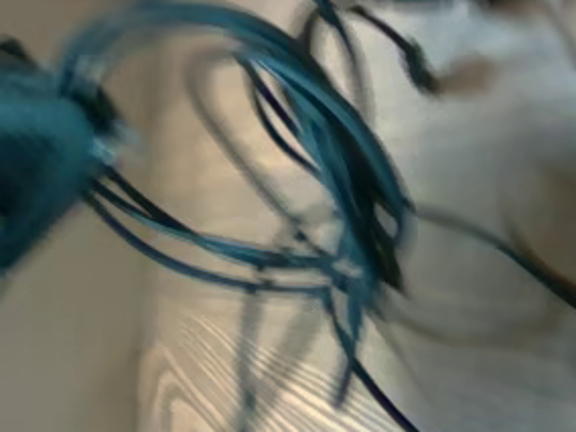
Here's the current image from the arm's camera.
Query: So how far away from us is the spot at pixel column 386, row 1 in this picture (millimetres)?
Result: 321 millimetres
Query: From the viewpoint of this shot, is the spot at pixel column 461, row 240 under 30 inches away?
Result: Yes
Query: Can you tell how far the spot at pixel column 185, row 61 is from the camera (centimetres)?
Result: 71.6 centimetres
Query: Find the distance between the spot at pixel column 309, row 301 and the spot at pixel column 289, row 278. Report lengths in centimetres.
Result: 3.6 centimetres
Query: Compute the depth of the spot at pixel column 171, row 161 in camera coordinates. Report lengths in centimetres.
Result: 75.5 centimetres
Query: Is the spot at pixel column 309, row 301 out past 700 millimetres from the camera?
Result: No
